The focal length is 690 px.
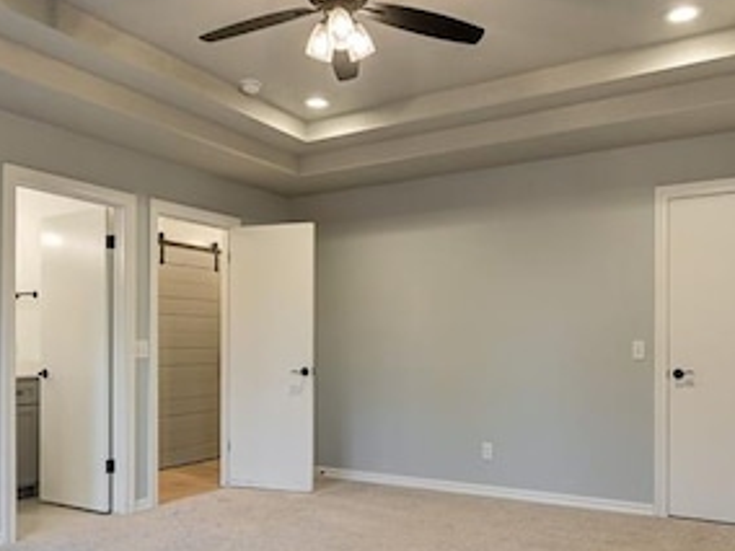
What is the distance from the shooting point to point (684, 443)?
13.9 feet

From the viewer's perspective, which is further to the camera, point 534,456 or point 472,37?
point 534,456

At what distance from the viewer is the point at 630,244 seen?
15.0ft

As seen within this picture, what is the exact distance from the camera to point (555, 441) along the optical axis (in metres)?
4.69

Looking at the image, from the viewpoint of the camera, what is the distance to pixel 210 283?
7.03 m

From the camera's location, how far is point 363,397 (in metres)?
5.61

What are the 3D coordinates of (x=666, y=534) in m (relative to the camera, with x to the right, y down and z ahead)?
(1.75, 1.52, 3.86)

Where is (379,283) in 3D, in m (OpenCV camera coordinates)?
(0.10, 0.09, 5.63)

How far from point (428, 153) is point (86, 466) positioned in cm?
315

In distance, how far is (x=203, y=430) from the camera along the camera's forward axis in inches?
264

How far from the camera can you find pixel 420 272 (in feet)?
17.8

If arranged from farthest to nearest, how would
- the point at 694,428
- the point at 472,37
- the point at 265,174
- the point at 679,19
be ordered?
the point at 265,174 → the point at 694,428 → the point at 679,19 → the point at 472,37

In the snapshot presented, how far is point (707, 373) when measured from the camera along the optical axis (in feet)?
13.8

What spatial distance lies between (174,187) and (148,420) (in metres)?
1.65

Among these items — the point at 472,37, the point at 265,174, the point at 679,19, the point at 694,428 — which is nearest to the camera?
the point at 472,37

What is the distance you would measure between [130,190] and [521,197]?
2696 millimetres

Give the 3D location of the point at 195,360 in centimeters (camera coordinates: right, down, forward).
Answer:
(-166, 86, 672)

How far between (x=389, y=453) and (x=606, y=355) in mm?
1891

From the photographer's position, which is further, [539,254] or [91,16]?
[539,254]

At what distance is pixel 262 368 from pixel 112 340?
1.19 metres

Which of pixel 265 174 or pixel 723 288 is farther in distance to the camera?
pixel 265 174

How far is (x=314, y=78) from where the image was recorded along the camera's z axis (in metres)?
4.23

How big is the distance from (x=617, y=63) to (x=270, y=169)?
253 cm
